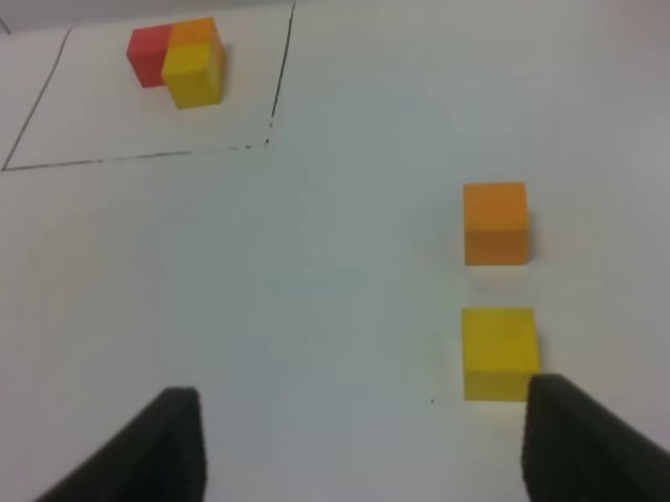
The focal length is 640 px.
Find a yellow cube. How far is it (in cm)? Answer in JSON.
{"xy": [501, 352], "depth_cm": 35.2}
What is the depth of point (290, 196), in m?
0.508
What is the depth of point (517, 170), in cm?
49.0
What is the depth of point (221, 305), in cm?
44.8
